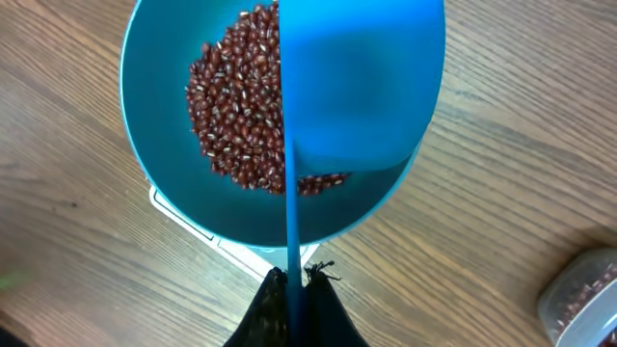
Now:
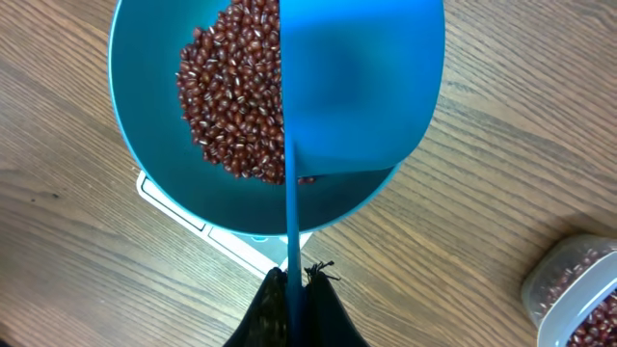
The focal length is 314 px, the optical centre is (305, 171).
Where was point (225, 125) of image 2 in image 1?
[232, 138]
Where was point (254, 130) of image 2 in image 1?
[261, 142]
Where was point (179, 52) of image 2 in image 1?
[188, 67]
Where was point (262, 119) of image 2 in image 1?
[268, 131]
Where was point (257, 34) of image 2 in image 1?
[263, 48]
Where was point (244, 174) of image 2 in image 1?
[251, 186]
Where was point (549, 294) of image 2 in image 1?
[566, 311]
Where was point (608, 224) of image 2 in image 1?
out of view
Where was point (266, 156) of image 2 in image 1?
[272, 168]
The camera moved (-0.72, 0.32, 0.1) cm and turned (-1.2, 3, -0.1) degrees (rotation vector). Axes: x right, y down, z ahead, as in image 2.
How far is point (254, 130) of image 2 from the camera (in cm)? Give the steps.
Same point in image 1: (261, 142)
Lens distortion: small
Without the rotation = (261, 142) rotated by (1.2, -3, 0.1) degrees = (244, 135)
Shift in x = 244 - 254 = -10 px
Pixels from centre = 244 - 305 = -61 px
Depth = (focal length · move right - pixels from centre · move ahead) / shift = (314 · (-0.72) - (-61) · 0.1) / (-10) = (-226.08 - (-6.1)) / (-10) = -219.98 / (-10) = 22.0 cm
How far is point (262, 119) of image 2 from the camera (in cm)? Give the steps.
Same point in image 1: (268, 131)
Lens distortion: small
Without the rotation = (268, 131) rotated by (1.2, -3, 0.1) degrees = (251, 124)
Shift in x = 251 - 262 = -11 px
Pixels from centre = 251 - 305 = -54 px
Depth = (focal length · move right - pixels from centre · move ahead) / shift = (314 · (-0.72) - (-54) · 0.1) / (-11) = (-226.08 - (-5.4)) / (-11) = -220.68 / (-11) = 20.1 cm
